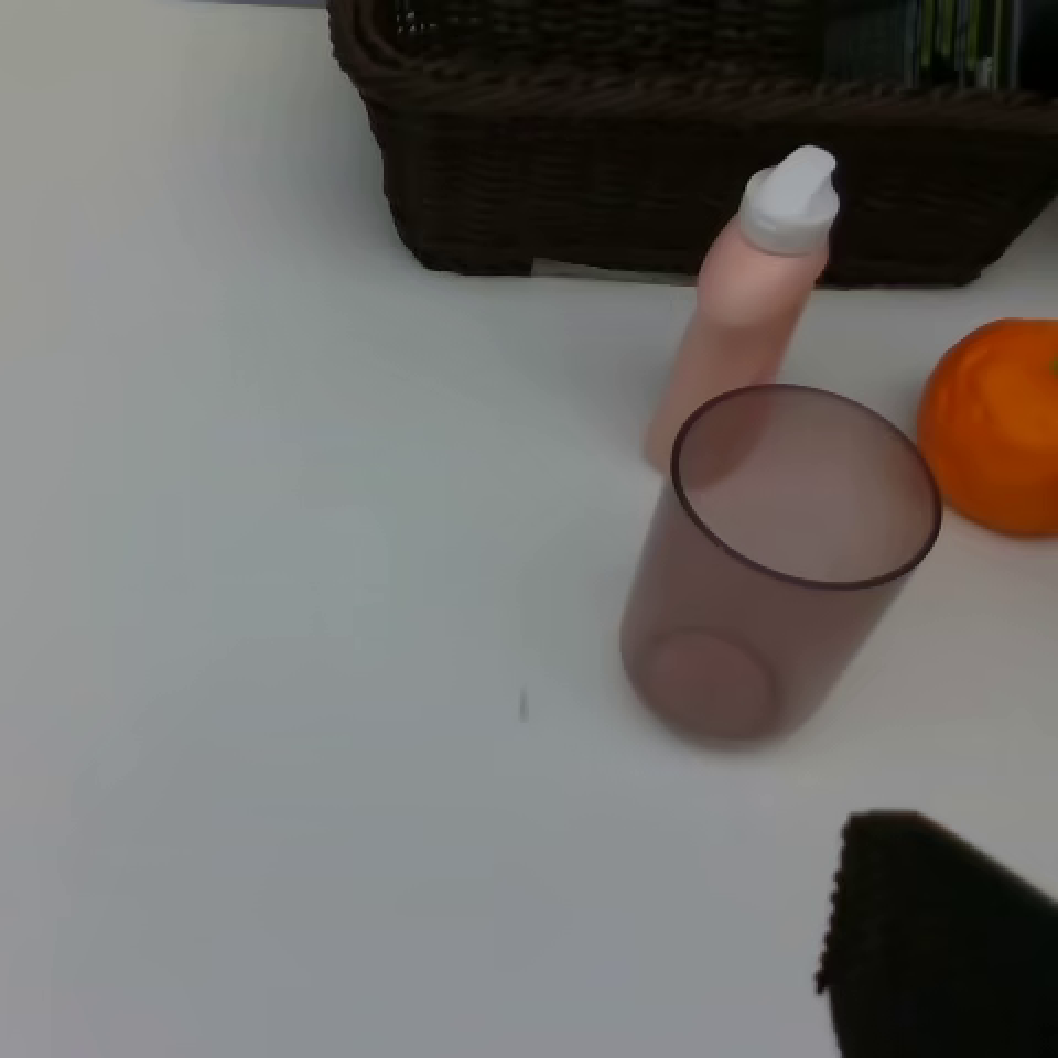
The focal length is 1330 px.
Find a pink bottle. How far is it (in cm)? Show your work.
Location: (761, 270)
Edge pixels: (698, 290), (792, 333)
Size in pixels = √((792 − 698)² + (333 − 290)²) = 103 px
Physical size ≈ 3.3 cm
Distance = focal length × physical size / size in pixels = 1330 × 3.3 / 103 = 42.6 cm
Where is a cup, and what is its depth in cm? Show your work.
Location: (796, 519)
Edge pixels: (650, 706), (863, 408)
Size in pixels = √((863 − 650)² + (706 − 408)²) = 366 px
Physical size ≈ 10.7 cm
Distance = focal length × physical size / size in pixels = 1330 × 10.7 / 366 = 38.9 cm
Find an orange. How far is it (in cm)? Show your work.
Location: (986, 428)
Edge pixels: (987, 327), (987, 525)
Size in pixels = 525 − 327 = 198 px
Physical size ≈ 6.7 cm
Distance = focal length × physical size / size in pixels = 1330 × 6.7 / 198 = 45.0 cm
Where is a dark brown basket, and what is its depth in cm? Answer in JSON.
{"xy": [596, 133], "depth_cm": 45.6}
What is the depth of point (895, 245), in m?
0.51
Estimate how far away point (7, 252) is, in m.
0.52
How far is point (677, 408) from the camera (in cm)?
45.8
